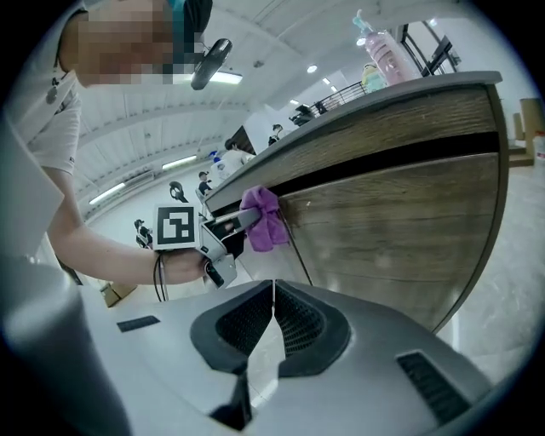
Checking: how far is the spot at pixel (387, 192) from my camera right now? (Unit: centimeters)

About 13.5 cm.

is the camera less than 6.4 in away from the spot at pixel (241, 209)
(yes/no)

No.

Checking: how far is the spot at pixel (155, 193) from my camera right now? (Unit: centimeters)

About 352.2 cm.

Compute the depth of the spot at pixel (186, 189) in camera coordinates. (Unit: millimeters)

About 4216 mm.

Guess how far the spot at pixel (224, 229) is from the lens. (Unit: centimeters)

About 20.1 cm.

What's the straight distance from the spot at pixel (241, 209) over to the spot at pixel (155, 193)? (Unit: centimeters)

About 524.9 cm.

